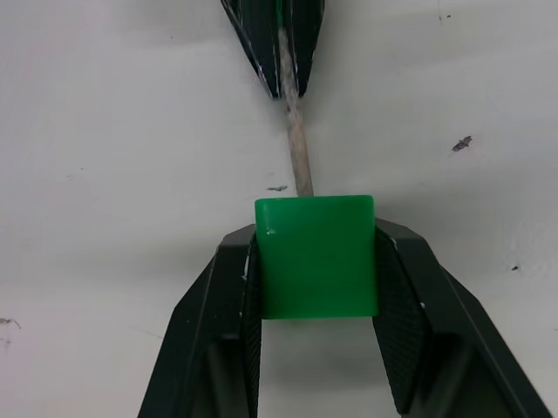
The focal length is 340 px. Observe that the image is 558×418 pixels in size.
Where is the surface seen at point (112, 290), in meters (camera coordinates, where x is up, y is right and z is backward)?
(-0.027, -0.053, -0.108)

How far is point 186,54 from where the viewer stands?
11.9 centimetres

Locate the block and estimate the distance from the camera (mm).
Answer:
(316, 254), 80 mm

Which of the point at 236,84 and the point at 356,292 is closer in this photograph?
the point at 356,292

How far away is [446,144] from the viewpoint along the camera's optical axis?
4.38 inches

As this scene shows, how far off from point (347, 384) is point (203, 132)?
0.086 metres

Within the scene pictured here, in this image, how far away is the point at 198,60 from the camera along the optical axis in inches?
4.68

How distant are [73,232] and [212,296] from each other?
2.90 inches

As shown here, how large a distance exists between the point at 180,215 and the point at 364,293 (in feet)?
0.208

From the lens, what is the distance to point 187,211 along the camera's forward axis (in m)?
0.111

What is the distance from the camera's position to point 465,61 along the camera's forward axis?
0.380 feet

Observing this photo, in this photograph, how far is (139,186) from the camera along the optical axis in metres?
0.113

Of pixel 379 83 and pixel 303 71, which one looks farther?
pixel 379 83

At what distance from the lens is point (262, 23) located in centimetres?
8.9

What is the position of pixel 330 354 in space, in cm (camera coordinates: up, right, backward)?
(-3.7, 1.3, -8.3)

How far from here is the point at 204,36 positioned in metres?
0.120

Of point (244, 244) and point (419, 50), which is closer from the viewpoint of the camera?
point (244, 244)
